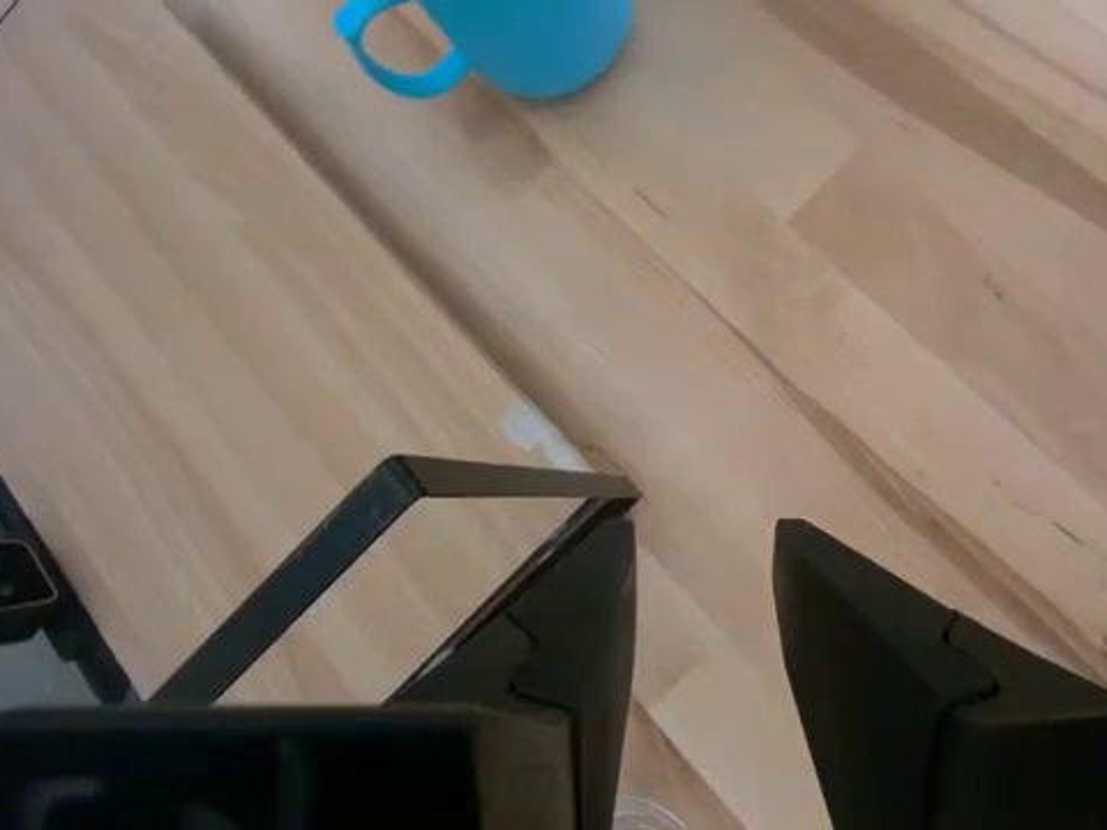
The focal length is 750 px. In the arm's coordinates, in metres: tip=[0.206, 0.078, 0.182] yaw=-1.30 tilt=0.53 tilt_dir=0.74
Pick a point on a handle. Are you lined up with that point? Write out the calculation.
Handle: pixel (416, 84)
Spot straight below the gripper: (797, 520)
Error right in the picture ≈ -0.160 m
Error up in the picture ≈ 0.190 m
Picture right, in the arm's axes = (cos(yaw), sin(yaw)) = (cos(-1.30), sin(-1.30)) = (0.267, -0.964)
Picture up, in the arm's axes = (-sin(yaw), cos(yaw)) = (0.964, 0.267)
Move = error right × picture right + error up × picture up = -0.160 × (0.267, -0.964) + 0.190 × (0.964, 0.267) = (0.140, 0.205) m
New position = tip + move = (0.206, 0.078) + (0.140, 0.205) = (0.346, 0.283) m
Distance to move = √(0.140² + 0.205²) = 0.248 m
Lined up (within 0.02 m)? 0.248 ≥ 0.02, so no
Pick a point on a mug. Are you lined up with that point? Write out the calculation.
Mug: pixel (540, 44)
Spot straight below the gripper: (797, 520)
Error right in the picture ≈ -0.096 m
Error up in the picture ≈ 0.192 m
Picture right, in the arm's axes = (cos(yaw), sin(yaw)) = (cos(-1.30), sin(-1.30)) = (0.267, -0.964)
Picture up, in the arm's axes = (-sin(yaw), cos(yaw)) = (0.964, 0.267)
Move = error right × picture right + error up × picture up = -0.096 × (0.267, -0.964) + 0.192 × (0.964, 0.267) = (0.159, 0.144) m
New position = tip + move = (0.206, 0.078) + (0.159, 0.144) = (0.365, 0.222) m
Distance to move = √(0.159² + 0.144²) = 0.215 m
Lined up (within 0.02 m)? 0.215 ≥ 0.02, so no
